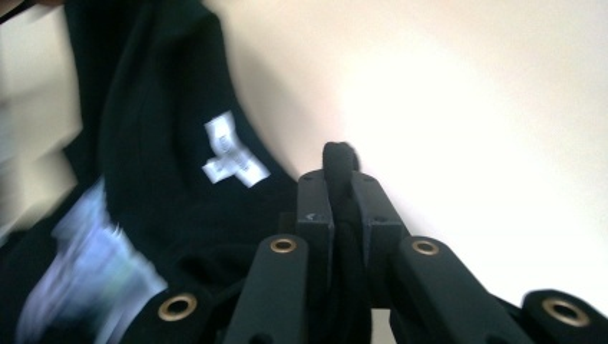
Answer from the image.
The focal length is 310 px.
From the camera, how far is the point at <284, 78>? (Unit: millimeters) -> 288 millimetres.
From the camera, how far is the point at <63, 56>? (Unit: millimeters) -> 367 millimetres.
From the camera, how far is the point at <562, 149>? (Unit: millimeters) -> 211 millimetres.
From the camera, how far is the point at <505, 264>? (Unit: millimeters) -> 182 millimetres.
